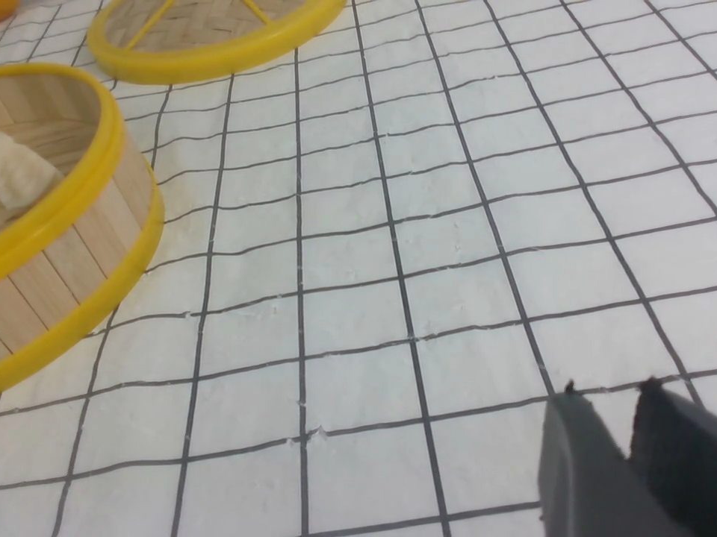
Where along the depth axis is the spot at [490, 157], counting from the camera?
14.7 inches

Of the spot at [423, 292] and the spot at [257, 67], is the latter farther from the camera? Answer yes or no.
yes

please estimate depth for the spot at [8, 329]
11.9 inches

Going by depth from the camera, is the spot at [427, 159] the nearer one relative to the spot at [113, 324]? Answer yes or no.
no

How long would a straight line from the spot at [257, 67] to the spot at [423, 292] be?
10.8 inches

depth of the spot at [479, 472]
9.5 inches

